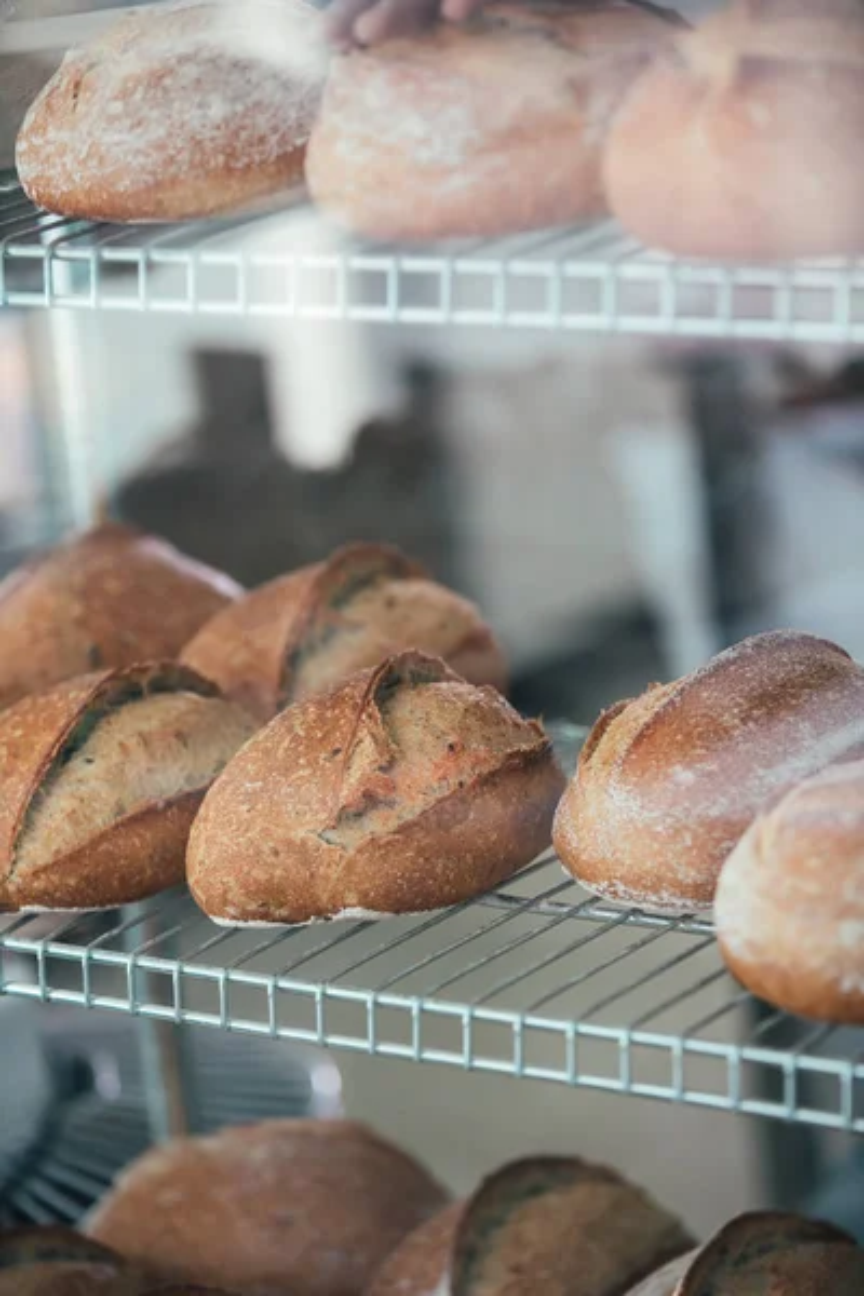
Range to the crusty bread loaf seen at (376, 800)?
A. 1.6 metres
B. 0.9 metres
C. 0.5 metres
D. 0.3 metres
A
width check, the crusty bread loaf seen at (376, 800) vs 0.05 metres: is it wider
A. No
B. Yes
B
